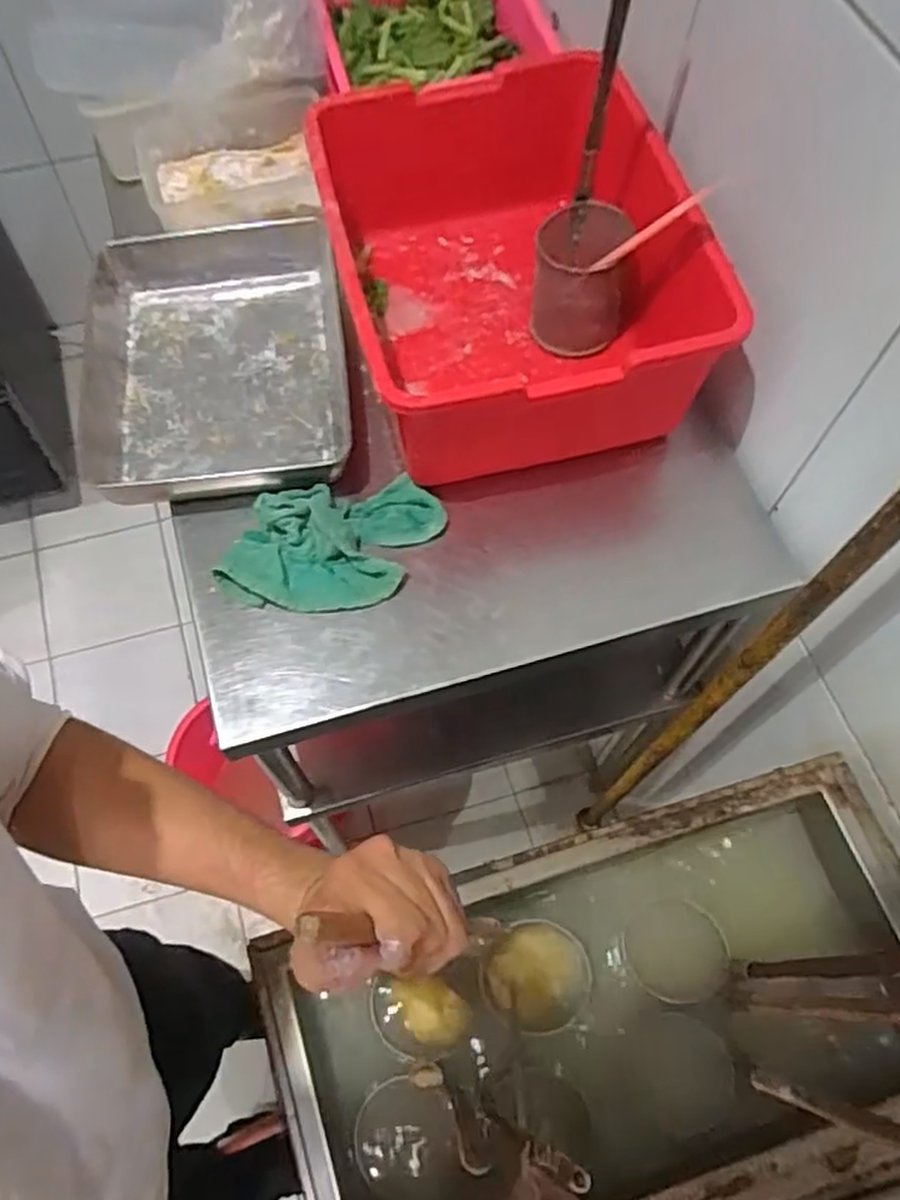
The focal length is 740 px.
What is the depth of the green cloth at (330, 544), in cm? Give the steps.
Endpoints: (219, 560), (445, 531)
True size ≈ 23.1 cm
Apparent size = √((445 − 219)² + (560 − 531)²) = 228 px
Distance from the camera = focal length × true size ÷ apparent size = 740 × 23.1 ÷ 228 = 75.0 cm
